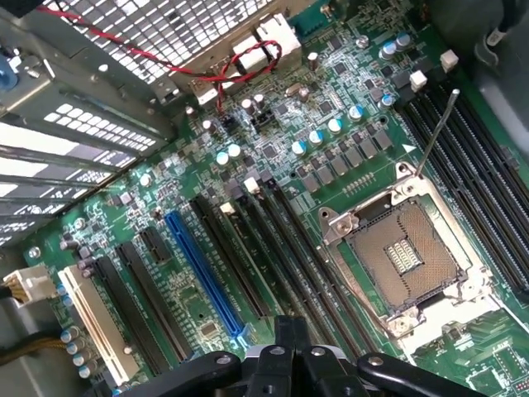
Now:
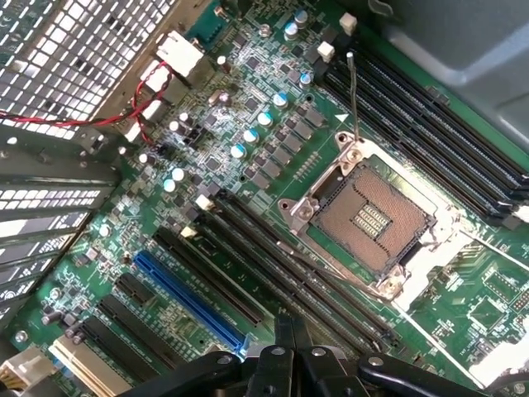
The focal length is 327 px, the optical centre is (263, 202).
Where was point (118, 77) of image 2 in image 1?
[214, 40]
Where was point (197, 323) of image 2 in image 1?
[203, 297]
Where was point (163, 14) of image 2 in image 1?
out of view
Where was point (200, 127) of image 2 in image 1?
[270, 113]
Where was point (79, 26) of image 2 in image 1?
out of view
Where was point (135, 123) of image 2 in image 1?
[212, 89]
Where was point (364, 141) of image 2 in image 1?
[422, 178]
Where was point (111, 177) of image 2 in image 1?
[168, 132]
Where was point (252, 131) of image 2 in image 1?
[319, 133]
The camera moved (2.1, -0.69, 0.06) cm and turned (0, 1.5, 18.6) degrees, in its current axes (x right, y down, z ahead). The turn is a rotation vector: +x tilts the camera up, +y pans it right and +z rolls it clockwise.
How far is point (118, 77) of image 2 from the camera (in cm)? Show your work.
In image 1: (214, 40)
Lens distortion: small
With the camera's turn undone = (214, 40) rotated by (0, -1.5, -18.6) degrees = (156, 65)
Shift in x = 156 - 118 = 38 px
Pixels from centre = 156 - 263 = -107 px
Depth = (focal length · move right - pixels from centre · move ahead) / shift = (327 · 2.1 - (-107) · 0.06) / 38 = (686.7 - (-6.42)) / 38 = 693.12 / 38 = 18.2 cm
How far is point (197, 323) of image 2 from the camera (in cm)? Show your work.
In image 1: (203, 297)
Lens distortion: small
With the camera's turn undone = (203, 297) rotated by (0, -1.5, -18.6) degrees = (228, 313)
Shift in x = 228 - 197 = 31 px
Pixels from centre = 228 - 263 = -35 px
Depth = (focal length · move right - pixels from centre · move ahead) / shift = (327 · 2.1 - (-35) · 0.06) / 31 = (686.7 - (-2.1)) / 31 = 688.8 / 31 = 22.2 cm
